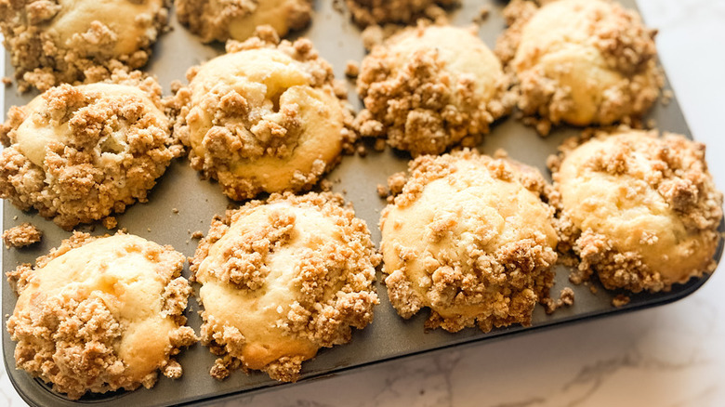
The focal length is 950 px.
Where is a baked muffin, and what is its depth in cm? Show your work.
Position in the image: (100, 314)
Edges: (9, 333), (190, 294)
Size in pixels = √((190 − 9)² + (333 − 294)²) = 185 px
Actual size ≈ 8.0 cm
Distance = focal length × actual size / size in pixels = 950 × 8.0 / 185 = 41.1 cm
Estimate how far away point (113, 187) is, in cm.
43.8
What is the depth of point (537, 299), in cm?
44.1
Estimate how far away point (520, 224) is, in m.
0.437
